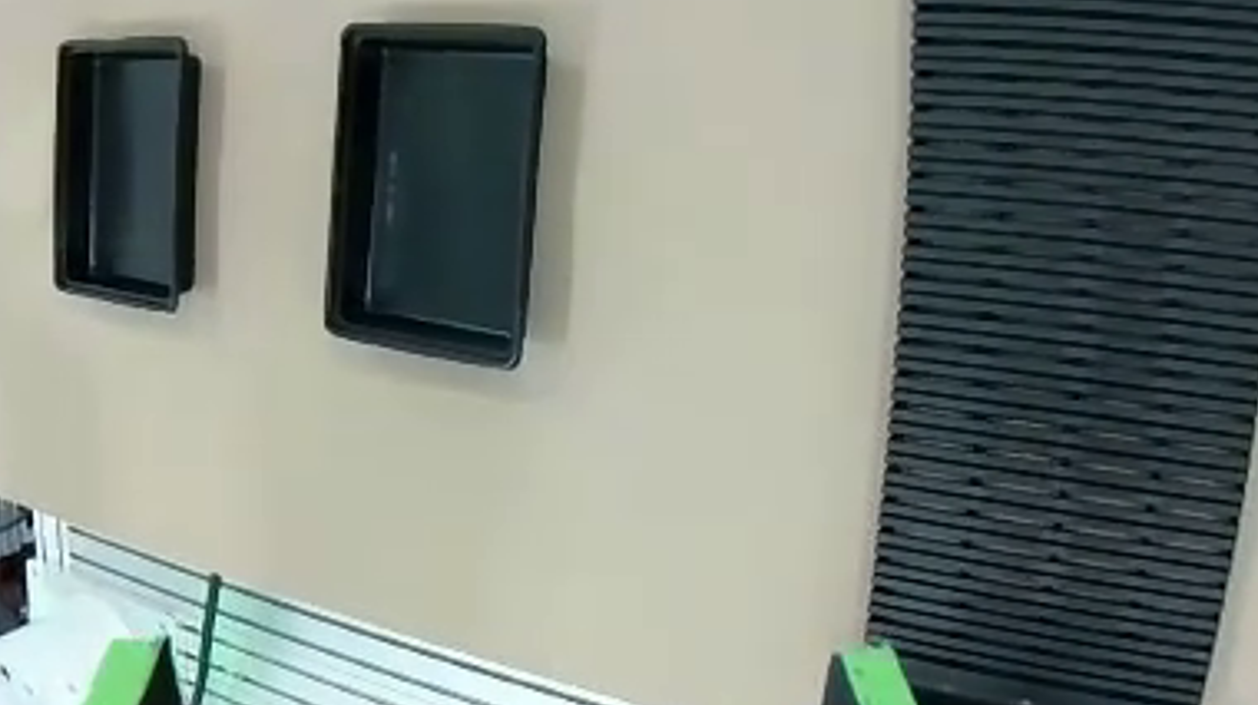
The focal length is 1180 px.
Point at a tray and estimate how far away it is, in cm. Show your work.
Pixel: (435, 97)
Edges: (423, 354), (446, 24)
Apparent size = √((446 - 423)² + (354 - 24)²) = 331 px
Real size ≈ 19.2 cm
Distance from the camera = focal length × real size / apparent size = 1180 × 19.2 / 331 = 68.4 cm
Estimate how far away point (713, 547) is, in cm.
63.7
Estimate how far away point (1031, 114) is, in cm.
49.6
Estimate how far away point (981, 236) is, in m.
0.517
